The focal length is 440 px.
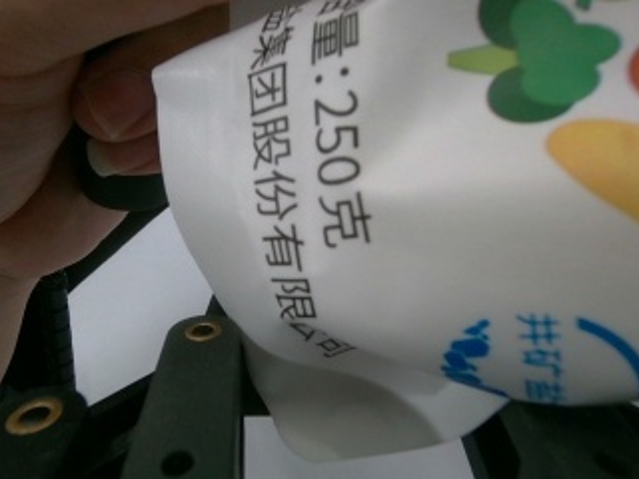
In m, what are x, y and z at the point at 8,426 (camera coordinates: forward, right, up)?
(0.057, -0.043, -0.026)

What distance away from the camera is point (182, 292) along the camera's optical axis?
0.996 feet

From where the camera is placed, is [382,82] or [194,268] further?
[194,268]

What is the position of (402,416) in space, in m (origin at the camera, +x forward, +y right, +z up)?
(0.070, 0.013, -0.028)

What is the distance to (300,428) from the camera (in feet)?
0.25

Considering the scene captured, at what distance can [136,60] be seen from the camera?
0.09 meters

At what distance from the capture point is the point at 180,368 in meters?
0.07

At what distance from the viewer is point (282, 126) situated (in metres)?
0.05

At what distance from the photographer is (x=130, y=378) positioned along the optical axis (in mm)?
268

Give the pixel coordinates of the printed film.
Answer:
[476, 200]

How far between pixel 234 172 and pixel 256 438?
16.9cm

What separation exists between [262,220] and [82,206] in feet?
0.27

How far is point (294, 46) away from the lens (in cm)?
5.2

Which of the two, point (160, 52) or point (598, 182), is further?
point (160, 52)

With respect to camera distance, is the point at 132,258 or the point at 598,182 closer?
the point at 598,182

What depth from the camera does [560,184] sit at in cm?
4.1

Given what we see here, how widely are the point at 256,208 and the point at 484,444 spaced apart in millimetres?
49

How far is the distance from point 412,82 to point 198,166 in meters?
0.03
